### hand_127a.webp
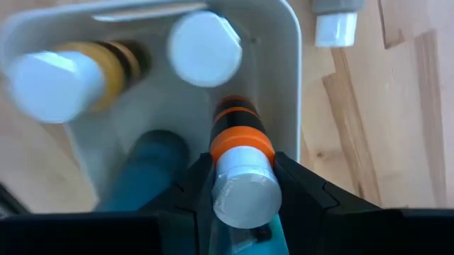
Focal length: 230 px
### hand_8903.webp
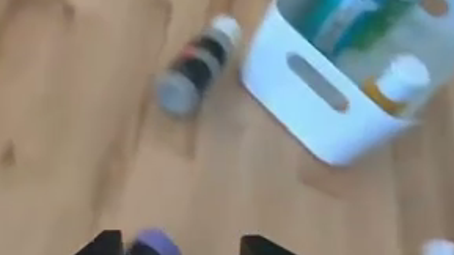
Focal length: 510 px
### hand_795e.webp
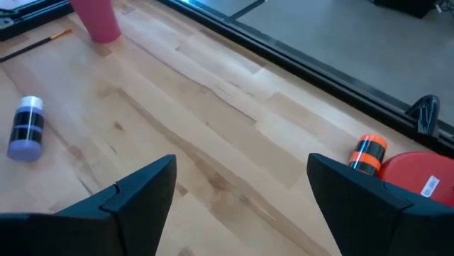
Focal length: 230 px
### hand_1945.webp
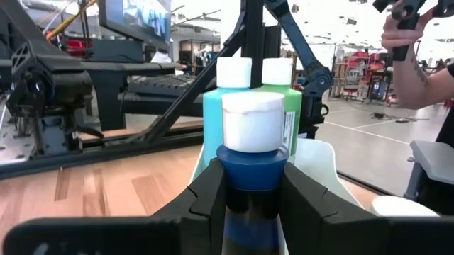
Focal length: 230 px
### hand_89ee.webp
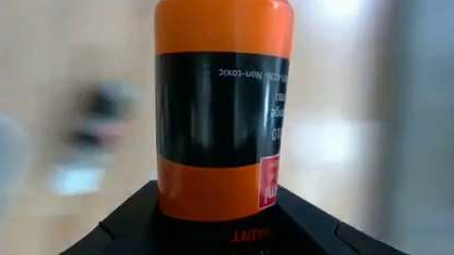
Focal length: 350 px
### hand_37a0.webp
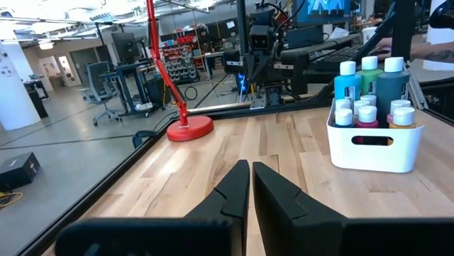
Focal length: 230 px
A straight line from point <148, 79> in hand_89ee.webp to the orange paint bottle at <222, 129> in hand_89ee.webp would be 27.4 cm long.
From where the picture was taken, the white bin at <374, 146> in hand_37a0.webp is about 32.8 cm away.
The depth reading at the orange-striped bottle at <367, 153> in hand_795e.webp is 28.9 cm.
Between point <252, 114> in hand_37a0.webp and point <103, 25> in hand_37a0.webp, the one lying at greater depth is point <103, 25> in hand_37a0.webp.
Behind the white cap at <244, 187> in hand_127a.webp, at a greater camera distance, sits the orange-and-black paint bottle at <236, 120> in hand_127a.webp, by 3.6 cm.
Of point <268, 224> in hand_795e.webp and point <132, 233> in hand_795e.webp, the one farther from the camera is point <268, 224> in hand_795e.webp.
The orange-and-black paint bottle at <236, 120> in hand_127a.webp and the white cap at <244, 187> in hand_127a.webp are 4.4 cm apart.
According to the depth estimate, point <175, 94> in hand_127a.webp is 19.3 cm from the camera.
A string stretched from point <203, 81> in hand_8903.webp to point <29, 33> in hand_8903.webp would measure 14.1 cm.
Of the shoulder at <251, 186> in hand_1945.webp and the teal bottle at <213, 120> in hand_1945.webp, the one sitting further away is the teal bottle.
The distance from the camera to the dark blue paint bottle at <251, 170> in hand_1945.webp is 8.9 cm.
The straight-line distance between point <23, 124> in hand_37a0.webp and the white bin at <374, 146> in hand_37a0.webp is 519.2 cm.
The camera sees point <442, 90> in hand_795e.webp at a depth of 152.8 cm.
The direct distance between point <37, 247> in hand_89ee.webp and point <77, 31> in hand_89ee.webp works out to 19.3 cm.
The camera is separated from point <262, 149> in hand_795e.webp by 32.8 cm.
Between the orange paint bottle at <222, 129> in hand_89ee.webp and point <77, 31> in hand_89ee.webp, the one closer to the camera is the orange paint bottle at <222, 129> in hand_89ee.webp.
